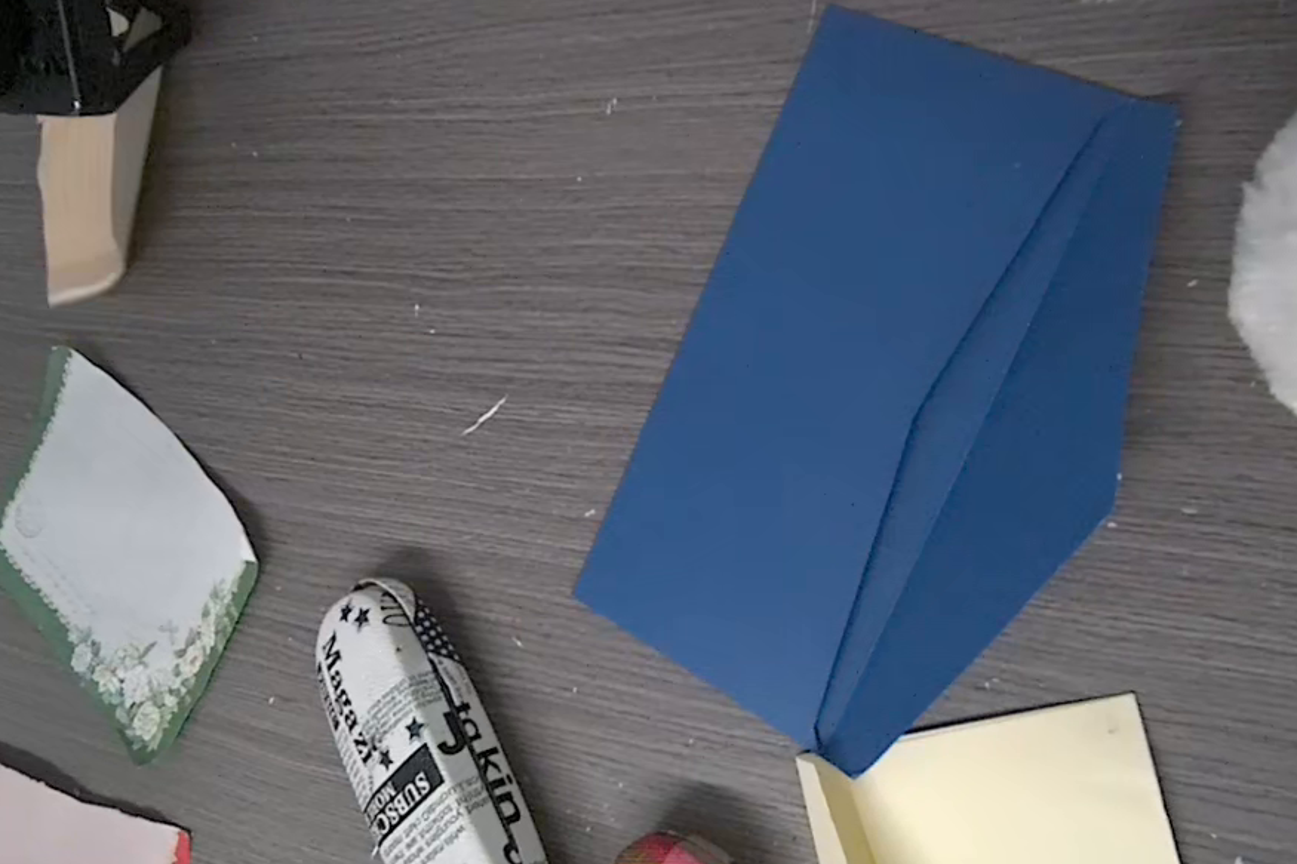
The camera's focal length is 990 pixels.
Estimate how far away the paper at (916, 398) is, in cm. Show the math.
Physical size ≈ 15.6 cm
Opposite edges: (700, 304), (1115, 486)
Size in pixels = √((1115 − 700)² + (486 − 304)²) = 453 px
Distance = focal length × physical size / size in pixels = 990 × 15.6 / 453 = 34.1 cm
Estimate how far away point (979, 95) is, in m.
0.329
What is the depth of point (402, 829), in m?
0.372
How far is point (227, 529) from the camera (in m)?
0.455
